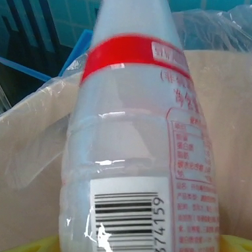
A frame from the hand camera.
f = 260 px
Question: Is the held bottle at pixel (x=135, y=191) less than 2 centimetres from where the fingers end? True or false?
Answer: false

